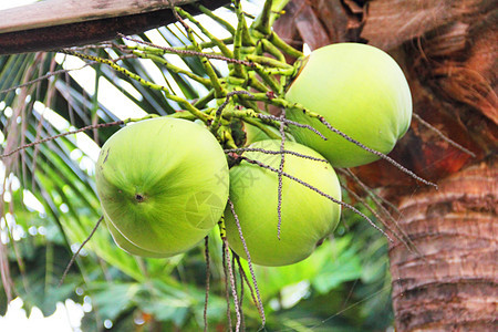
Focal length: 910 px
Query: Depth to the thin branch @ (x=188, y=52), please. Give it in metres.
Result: 1.210 metres
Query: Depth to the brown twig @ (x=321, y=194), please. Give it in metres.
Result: 1.221 metres
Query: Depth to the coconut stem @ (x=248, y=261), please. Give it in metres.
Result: 1.208 metres
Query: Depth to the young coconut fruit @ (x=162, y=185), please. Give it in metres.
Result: 1.199 metres
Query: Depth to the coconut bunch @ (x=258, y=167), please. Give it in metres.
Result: 1.293 metres
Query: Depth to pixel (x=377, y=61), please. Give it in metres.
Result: 1.337 metres
